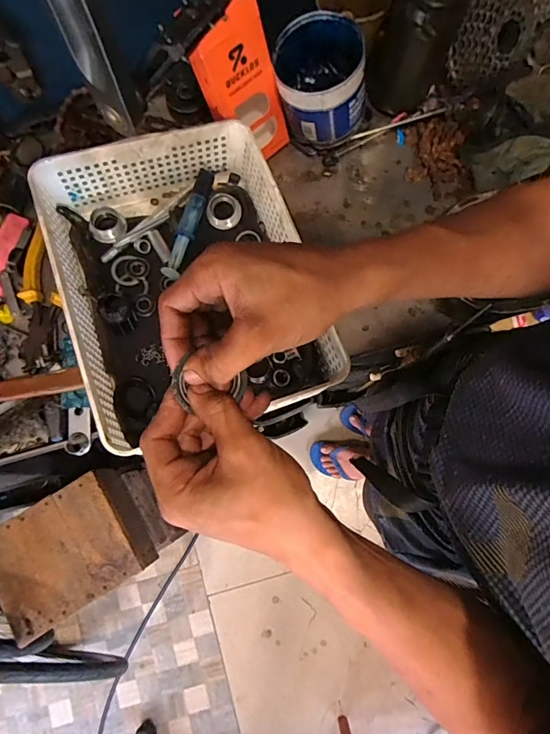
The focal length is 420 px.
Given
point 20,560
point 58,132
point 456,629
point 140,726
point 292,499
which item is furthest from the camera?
point 140,726

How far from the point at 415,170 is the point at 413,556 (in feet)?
1.59

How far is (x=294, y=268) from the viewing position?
0.25 meters

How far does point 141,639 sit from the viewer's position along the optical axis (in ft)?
4.16

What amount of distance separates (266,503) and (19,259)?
18.62 inches

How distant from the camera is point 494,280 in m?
0.30

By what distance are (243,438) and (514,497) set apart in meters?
0.17

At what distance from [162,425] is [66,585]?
870 millimetres

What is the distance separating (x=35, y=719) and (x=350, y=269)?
5.388 feet

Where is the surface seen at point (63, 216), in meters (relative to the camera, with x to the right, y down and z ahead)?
(-0.245, -0.174, 0.492)

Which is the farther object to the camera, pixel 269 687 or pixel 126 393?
pixel 269 687

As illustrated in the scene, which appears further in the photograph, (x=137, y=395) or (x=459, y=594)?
(x=137, y=395)

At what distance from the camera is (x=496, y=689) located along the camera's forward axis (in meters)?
0.28

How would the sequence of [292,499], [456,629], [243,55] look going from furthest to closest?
[243,55] > [456,629] > [292,499]

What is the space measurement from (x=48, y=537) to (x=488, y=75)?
3.764 ft

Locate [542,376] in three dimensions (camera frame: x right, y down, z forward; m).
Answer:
(0.182, 0.007, 0.286)

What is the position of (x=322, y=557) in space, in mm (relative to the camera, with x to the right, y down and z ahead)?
(28, 113, 249)

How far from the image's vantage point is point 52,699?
1255mm

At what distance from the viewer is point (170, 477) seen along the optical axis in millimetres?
250

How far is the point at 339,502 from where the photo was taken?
4.264ft

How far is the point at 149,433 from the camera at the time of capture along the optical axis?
268 millimetres

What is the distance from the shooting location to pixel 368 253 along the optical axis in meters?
0.26

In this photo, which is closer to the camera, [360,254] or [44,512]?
[360,254]
